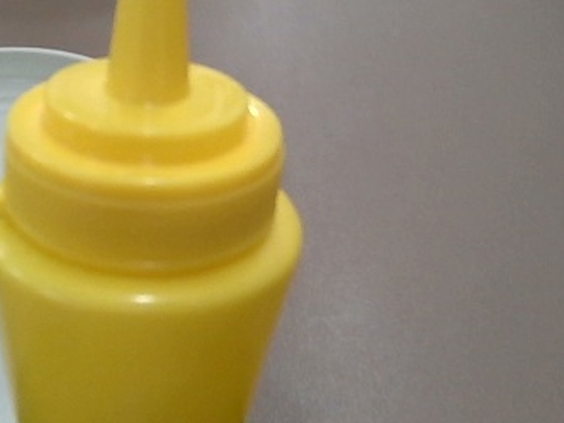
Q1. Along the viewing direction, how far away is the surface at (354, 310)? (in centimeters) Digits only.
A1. 24.2

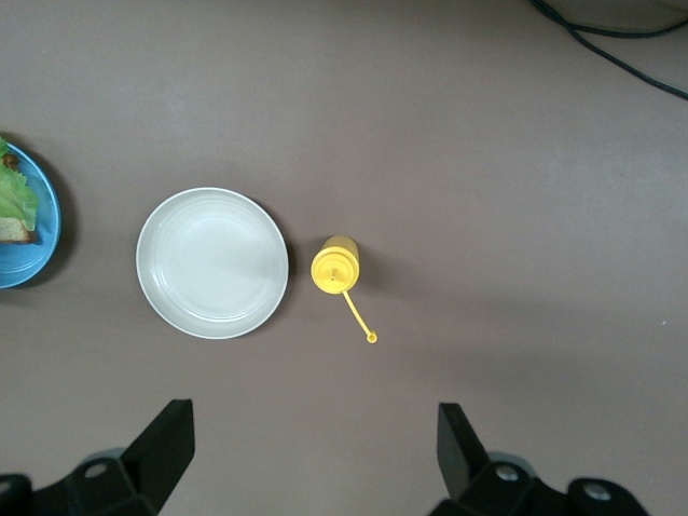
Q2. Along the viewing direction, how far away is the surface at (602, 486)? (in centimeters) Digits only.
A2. 9.5

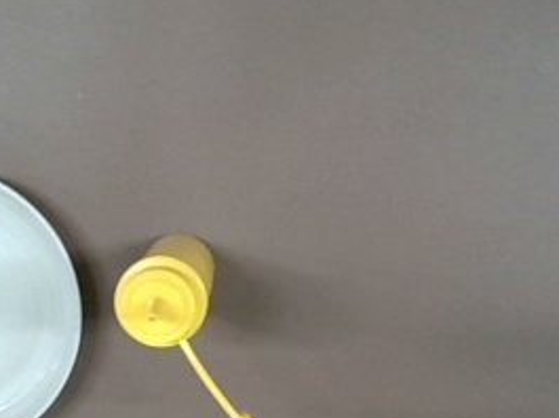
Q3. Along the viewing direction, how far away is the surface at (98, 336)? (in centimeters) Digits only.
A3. 55.4

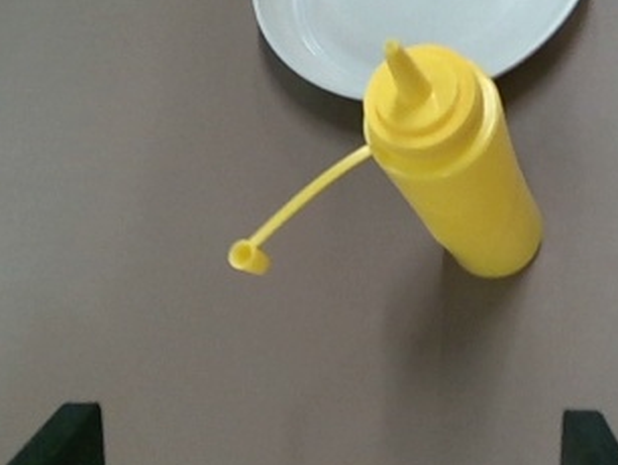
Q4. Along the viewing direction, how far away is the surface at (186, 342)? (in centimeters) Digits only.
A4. 41.7

